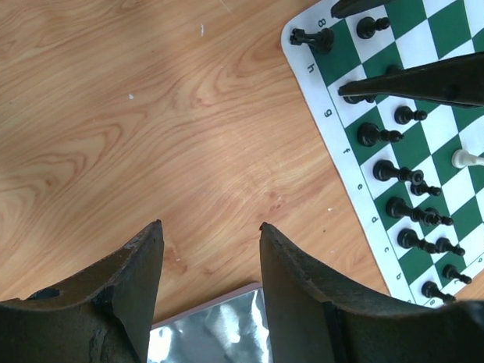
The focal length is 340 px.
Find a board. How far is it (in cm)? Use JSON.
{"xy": [436, 31], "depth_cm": 28.2}
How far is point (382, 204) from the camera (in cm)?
30.4
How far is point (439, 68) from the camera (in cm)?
15.5
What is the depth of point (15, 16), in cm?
18.6
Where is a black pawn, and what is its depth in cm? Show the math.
Pixel: (370, 25)
Edges: (357, 27), (388, 27)
Span in the image = 388 - 357 = 31 px
Real span: about 2.2 cm
Depth = focal length * real span / span in the image = 340 * 2.2 / 31 = 24.1 cm
